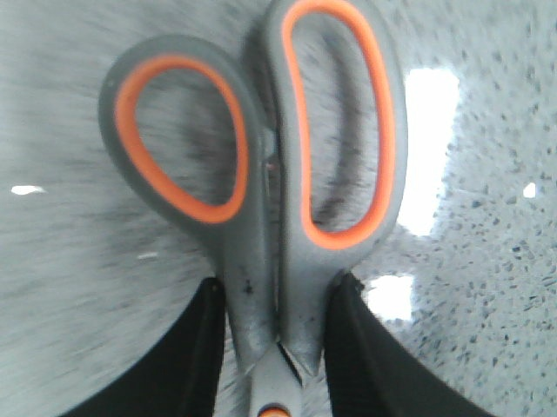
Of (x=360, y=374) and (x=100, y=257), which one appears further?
(x=100, y=257)

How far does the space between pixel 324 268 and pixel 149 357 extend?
49mm

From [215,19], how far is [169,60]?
1.69 inches

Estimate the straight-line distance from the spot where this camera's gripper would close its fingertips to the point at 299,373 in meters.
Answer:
0.021

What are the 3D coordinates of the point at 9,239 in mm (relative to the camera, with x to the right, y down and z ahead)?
(-106, 19, 170)

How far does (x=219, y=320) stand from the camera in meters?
0.091

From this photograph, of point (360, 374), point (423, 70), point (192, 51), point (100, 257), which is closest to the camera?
point (360, 374)

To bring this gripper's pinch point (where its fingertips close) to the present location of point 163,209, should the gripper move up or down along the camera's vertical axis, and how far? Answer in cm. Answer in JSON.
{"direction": "up", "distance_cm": 2.8}

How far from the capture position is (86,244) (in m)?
0.167

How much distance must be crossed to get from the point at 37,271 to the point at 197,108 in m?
0.091

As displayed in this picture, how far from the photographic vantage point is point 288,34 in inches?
4.64

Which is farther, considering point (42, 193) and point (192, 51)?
point (42, 193)

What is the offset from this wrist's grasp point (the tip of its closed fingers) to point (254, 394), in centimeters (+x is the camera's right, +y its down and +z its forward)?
(-0.6, 2.3, 0.3)

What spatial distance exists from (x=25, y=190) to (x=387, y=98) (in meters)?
0.138

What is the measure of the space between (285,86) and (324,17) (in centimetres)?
4.6

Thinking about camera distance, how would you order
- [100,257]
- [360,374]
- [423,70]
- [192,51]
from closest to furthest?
[360,374] → [192,51] → [423,70] → [100,257]

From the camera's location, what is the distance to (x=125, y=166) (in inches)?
4.66

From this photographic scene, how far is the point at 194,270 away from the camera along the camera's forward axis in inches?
6.49

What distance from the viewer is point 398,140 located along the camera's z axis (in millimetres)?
119

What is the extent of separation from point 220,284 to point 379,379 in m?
0.051

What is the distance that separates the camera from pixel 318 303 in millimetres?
113

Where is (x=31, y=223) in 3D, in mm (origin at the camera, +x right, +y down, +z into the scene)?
(-96, 13, 168)

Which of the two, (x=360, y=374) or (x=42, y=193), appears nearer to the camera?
(x=360, y=374)

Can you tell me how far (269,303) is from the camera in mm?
113

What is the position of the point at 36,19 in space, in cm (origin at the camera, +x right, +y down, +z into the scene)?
(-8.7, -6.2, 15.6)

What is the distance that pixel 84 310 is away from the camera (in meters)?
0.172

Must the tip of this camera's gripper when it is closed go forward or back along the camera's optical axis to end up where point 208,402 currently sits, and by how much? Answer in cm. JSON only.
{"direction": "back", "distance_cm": 3.7}
